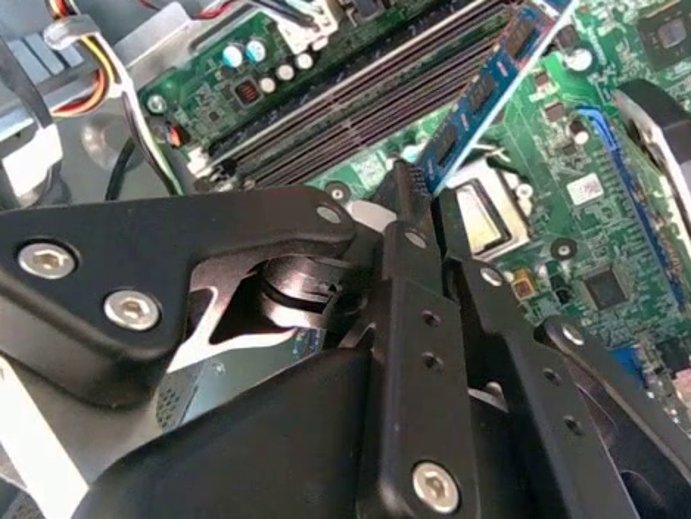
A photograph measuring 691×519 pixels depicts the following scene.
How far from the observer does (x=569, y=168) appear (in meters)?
0.24

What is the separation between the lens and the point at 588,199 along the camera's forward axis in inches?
9.78

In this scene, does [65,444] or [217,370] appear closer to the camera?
[65,444]

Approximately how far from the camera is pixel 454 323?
0.10 meters

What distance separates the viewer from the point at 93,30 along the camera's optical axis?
0.711 feet

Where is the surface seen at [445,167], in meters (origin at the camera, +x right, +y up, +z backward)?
(0.028, 0.026, -0.161)

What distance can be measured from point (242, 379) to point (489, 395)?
6.51 inches

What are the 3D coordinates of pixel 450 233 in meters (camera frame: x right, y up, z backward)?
(0.026, 0.006, -0.143)

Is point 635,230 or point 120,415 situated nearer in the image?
point 120,415

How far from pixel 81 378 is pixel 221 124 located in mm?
193

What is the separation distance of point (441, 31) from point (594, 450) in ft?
0.56

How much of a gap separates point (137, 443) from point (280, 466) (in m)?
0.02

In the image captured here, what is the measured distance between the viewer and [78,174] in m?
0.28

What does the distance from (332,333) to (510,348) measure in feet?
0.12

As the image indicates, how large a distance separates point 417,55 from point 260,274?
0.448 feet

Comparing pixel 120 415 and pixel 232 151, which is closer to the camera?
pixel 120 415

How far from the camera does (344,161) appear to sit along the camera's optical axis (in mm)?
249

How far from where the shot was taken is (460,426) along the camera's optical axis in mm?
77

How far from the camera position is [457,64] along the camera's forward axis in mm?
220

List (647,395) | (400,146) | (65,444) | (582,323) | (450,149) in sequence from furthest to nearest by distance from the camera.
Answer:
(582,323)
(400,146)
(450,149)
(647,395)
(65,444)

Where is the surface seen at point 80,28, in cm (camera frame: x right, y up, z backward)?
(-9.5, 8.3, -21.1)

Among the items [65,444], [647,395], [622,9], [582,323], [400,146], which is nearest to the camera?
[65,444]

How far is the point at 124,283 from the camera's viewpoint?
0.08 m
